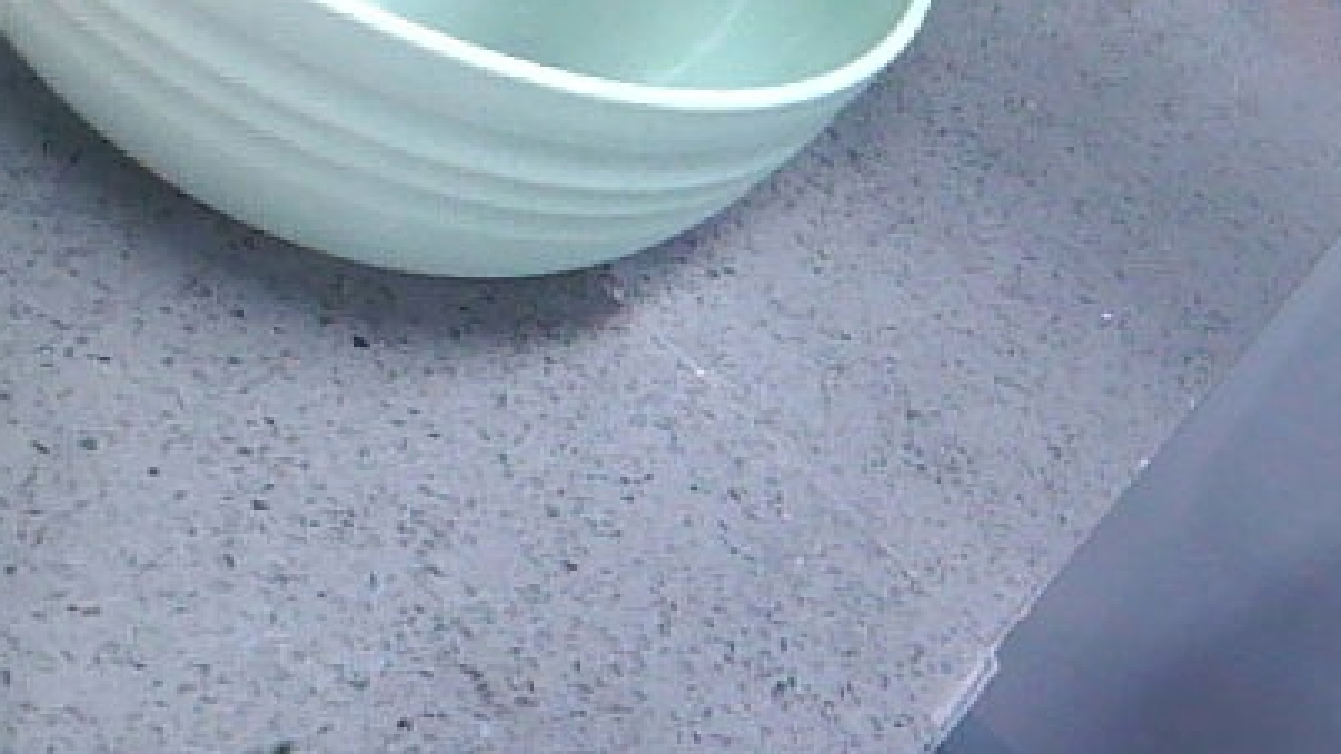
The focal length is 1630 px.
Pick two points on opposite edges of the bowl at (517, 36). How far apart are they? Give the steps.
Actual span ≈ 15.3 cm
Edges: (8, 36), (912, 36)
Span in the image = 912 - 8 = 904 px
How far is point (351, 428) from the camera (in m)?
0.315
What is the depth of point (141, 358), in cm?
30.0
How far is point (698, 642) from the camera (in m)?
0.327
